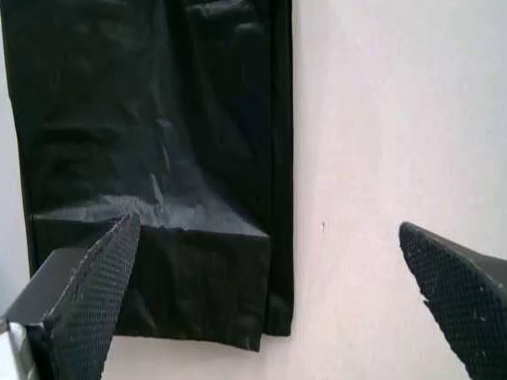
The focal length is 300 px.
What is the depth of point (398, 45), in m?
0.331
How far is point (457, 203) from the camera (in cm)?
34.8
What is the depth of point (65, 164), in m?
0.380
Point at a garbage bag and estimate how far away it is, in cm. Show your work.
Position in the image: (153, 101)
Edge pixels: (21, 172), (291, 172)
Size in the image = 291 − 21 = 270 px
Physical size ≈ 33.8 cm
Distance from the camera = focal length × physical size / size in the image = 300 × 33.8 / 270 = 37.6 cm
